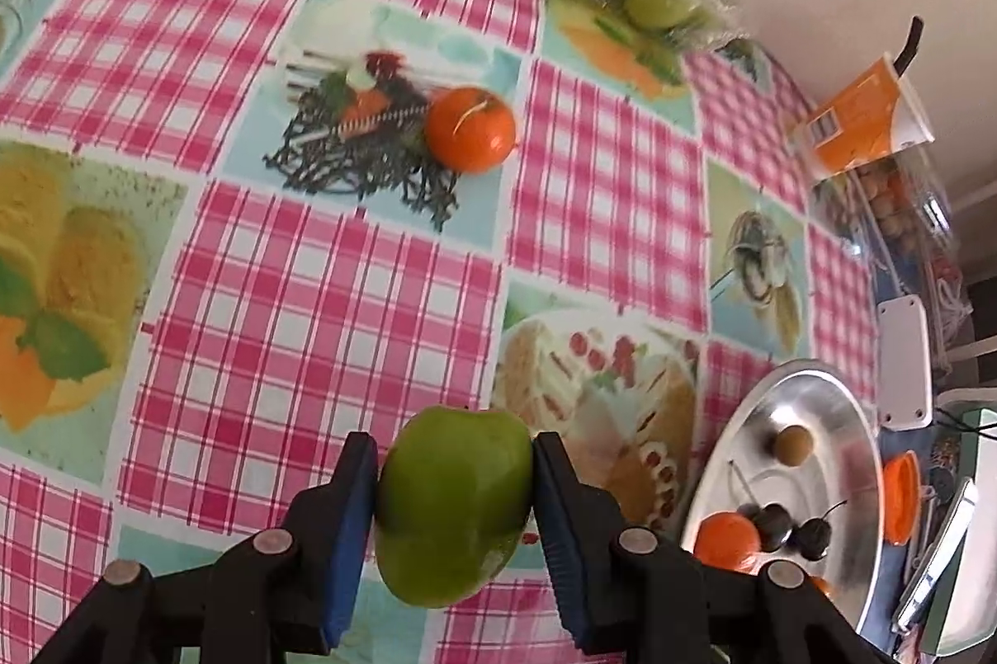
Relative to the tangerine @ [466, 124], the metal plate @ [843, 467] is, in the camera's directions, 26.1 cm to the right, 17.5 cm down and 7.3 cm forward.
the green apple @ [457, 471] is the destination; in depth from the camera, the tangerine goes closer
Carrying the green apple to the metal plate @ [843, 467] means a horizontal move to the right in the frame.
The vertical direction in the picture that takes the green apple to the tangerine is up.
